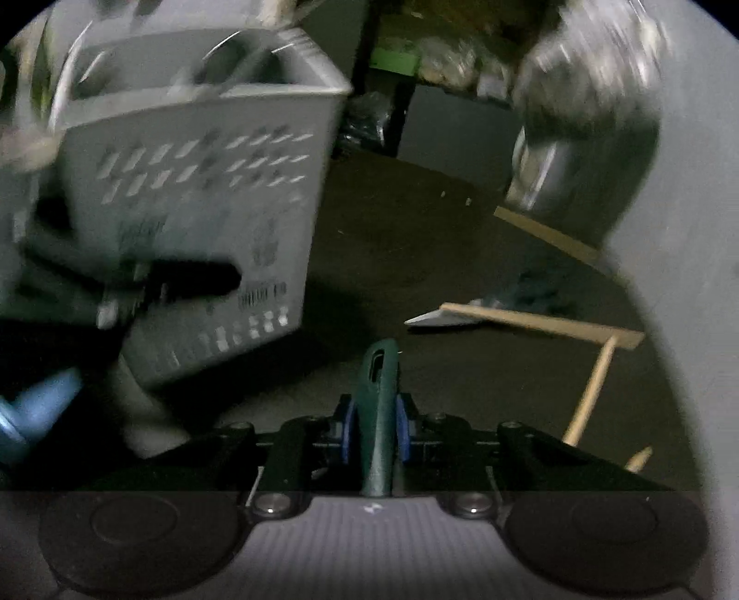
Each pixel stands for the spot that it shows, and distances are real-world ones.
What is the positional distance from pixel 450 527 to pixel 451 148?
1.225 metres

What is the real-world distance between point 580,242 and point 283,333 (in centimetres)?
50.0

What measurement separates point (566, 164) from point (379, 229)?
59.6 centimetres

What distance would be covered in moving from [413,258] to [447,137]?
952mm

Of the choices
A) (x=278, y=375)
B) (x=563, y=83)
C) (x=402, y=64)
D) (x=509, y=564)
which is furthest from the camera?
(x=402, y=64)

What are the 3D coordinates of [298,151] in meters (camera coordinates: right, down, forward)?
(-0.033, -0.074, 0.133)

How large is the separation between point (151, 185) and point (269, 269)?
7.4 cm

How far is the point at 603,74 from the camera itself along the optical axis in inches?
12.59

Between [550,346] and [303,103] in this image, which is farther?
[550,346]

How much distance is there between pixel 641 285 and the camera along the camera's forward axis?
0.394m

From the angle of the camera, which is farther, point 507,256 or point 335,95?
point 507,256

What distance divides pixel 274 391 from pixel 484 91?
1993mm

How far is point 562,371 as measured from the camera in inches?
9.49

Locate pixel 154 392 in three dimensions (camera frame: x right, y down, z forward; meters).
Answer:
(-0.123, 0.040, 0.159)

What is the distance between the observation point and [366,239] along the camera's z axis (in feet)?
1.053

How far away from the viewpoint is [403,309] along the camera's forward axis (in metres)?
0.255

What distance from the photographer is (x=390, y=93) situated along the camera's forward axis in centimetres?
166.5

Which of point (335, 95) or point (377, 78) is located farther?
point (377, 78)

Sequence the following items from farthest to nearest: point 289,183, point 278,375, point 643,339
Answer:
1. point 643,339
2. point 278,375
3. point 289,183

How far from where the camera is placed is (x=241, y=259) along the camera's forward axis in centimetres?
14.9

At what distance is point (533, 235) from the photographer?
43.9cm

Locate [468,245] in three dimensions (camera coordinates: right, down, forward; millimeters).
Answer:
(102, -84, 361)

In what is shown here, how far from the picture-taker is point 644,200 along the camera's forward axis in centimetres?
41.1
